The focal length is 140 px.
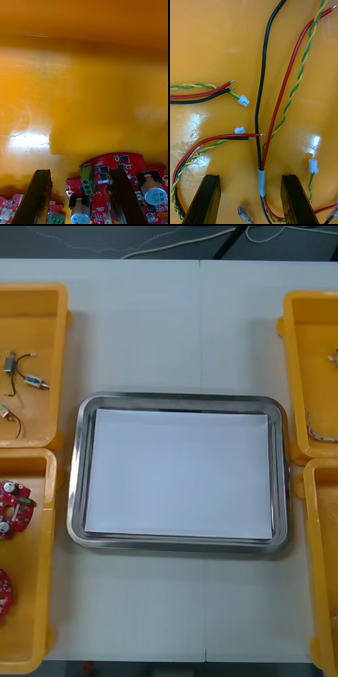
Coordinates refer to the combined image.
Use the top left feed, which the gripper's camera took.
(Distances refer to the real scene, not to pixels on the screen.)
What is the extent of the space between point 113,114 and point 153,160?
0.056 m

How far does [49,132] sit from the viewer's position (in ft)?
0.349

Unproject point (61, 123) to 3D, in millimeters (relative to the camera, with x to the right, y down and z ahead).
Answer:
(-15, 11, 103)

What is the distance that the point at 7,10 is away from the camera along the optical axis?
7.5cm

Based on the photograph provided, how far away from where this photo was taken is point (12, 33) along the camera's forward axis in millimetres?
80

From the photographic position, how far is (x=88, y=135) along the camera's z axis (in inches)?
4.17

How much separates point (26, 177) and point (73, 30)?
0.129 metres

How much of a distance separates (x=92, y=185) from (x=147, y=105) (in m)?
0.074

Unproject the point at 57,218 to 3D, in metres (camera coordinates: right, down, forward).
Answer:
(-0.024, 0.114, 0.140)

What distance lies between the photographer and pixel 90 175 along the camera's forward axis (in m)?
0.107

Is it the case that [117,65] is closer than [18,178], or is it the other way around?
[117,65]

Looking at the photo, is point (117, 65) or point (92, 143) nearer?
point (117, 65)

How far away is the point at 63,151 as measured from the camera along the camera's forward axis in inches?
4.46

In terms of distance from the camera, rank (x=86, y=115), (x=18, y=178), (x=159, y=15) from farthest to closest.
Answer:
(x=18, y=178) > (x=86, y=115) > (x=159, y=15)

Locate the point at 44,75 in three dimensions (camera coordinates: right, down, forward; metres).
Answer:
(-0.024, -0.021, 0.089)

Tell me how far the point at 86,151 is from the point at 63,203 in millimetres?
71

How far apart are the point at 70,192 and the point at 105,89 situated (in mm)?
99

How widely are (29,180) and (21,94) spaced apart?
0.086 m

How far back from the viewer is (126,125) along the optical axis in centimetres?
10.1

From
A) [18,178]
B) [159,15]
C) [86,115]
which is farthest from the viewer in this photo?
[18,178]

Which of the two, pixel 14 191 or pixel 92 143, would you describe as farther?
pixel 14 191

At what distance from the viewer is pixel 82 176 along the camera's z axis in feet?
0.350

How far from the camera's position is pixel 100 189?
0.399 ft
